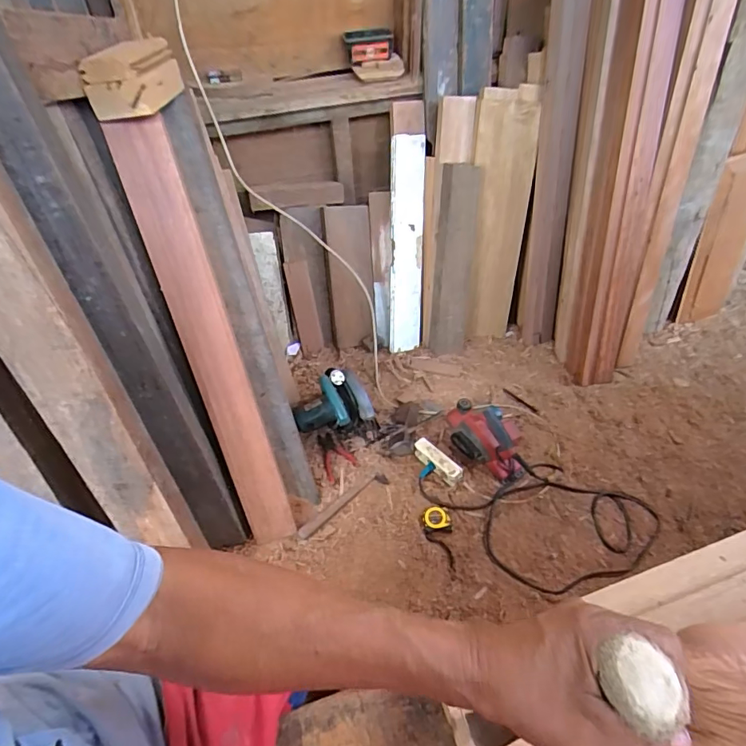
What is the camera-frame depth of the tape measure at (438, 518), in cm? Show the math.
Edge pixels: (421, 519), (451, 519)
Actual span across the line of sight ≈ 7.6 cm
Span in the image = 451 - 421 = 30 px
Focal length ≈ 470 px
Depth = focal length × actual span / span in the image = 470 × 7.6 / 30 = 119.1 cm
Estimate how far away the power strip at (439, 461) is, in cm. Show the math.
Edge pixels: (414, 443), (460, 480)
Actual span across the line of sight ≈ 16.2 cm
Span in the image = √((460 - 414)² + (480 - 443)²) = 59 px
Depth = focal length × actual span / span in the image = 470 × 16.2 / 59 = 129.1 cm
